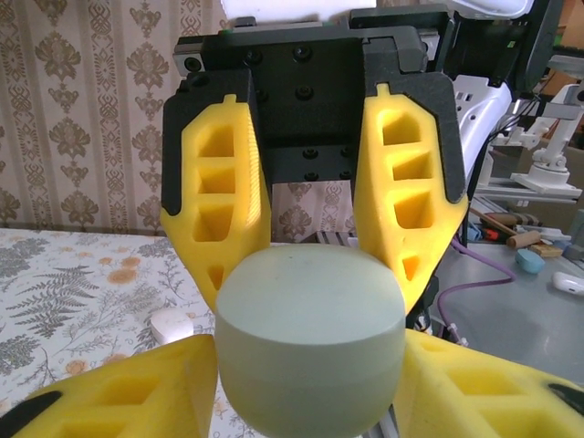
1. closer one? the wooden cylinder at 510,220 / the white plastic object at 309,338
From the camera's viewpoint, the closer of the wooden cylinder at 510,220 and the white plastic object at 309,338 is the white plastic object.
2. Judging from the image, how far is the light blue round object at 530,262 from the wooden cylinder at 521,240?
Taking depth into account, the light blue round object at 530,262 and the wooden cylinder at 521,240 are 0.09 meters apart.
